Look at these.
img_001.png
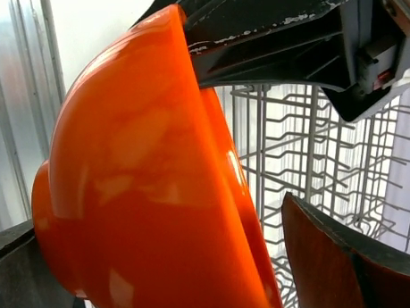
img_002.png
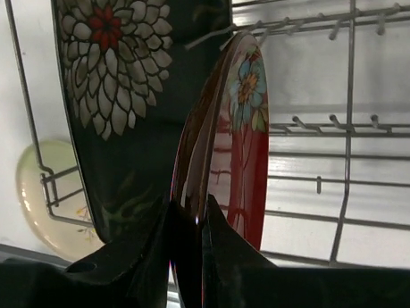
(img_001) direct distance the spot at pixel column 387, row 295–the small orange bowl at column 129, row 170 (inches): 2.1
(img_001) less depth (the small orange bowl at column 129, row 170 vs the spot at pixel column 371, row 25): small orange bowl at column 129, row 170
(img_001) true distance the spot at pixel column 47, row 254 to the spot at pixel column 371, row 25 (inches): 5.0
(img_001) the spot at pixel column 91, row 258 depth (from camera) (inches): 3.0
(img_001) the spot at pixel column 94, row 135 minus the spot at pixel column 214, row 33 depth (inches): -1.4
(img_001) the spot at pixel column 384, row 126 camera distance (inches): 29.1
